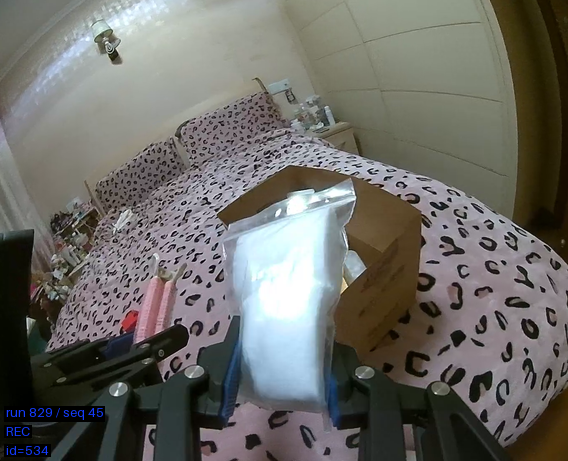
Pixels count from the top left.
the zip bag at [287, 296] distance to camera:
9.4cm
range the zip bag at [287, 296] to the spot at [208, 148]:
180.2cm
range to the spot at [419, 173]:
128.0cm
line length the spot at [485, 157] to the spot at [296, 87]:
156.7cm
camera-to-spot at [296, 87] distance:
187.3cm
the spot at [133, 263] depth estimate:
80.6cm
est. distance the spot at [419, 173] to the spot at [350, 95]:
71.1cm
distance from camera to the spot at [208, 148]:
170.4cm
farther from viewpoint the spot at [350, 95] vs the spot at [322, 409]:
the spot at [350, 95]
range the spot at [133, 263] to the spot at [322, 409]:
92.0cm
